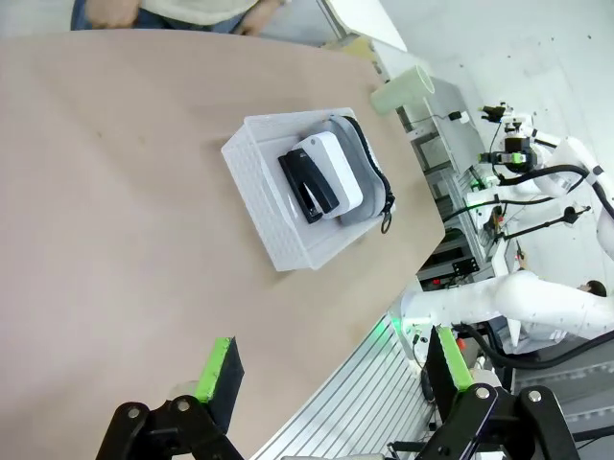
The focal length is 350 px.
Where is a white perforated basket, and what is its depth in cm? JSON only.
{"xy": [259, 168], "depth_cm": 42.9}
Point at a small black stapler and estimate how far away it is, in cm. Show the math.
Location: (305, 184)
Edge pixels: (292, 151), (323, 211)
Span in pixels = √((323 - 292)² + (211 - 151)²) = 68 px
Actual span ≈ 10.8 cm
Distance from the camera = focal length × actual span / span in pixels = 350 × 10.8 / 68 = 55.6 cm
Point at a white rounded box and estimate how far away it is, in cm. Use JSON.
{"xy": [332, 171], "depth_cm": 53.7}
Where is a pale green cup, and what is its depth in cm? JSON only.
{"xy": [404, 88], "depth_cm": 81.4}
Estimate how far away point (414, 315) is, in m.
0.94
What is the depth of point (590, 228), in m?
2.17
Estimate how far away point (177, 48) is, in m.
0.46
